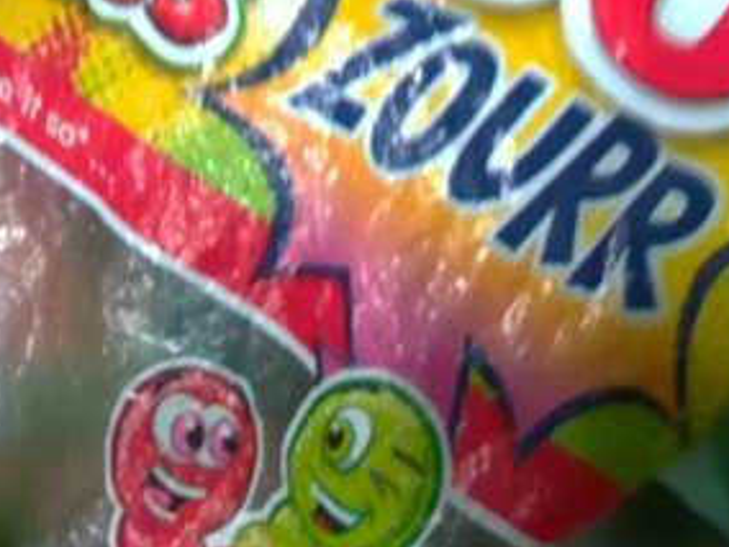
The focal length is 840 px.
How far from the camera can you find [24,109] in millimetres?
87

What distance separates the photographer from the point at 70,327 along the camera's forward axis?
0.088m

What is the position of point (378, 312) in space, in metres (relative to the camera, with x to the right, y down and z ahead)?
(0.001, 0.003, 0.077)

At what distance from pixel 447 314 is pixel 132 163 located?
35 millimetres

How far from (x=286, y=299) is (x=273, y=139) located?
0.015 metres

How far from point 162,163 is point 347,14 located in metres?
0.023

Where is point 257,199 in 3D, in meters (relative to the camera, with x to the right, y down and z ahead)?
(-0.010, -0.007, 0.080)

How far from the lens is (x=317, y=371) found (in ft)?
0.261

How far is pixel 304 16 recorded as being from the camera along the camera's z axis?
0.077 meters

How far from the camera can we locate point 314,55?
0.253ft

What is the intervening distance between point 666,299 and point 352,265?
0.028 meters

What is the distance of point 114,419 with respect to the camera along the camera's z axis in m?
0.088

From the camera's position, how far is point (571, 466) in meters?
0.076

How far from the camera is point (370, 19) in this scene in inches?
2.97

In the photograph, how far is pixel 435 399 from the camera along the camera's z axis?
3.00 inches

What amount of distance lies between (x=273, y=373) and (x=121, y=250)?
0.066 feet

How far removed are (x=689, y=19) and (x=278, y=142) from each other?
3.9cm

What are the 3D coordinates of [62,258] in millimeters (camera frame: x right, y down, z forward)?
(-31, -2, 87)
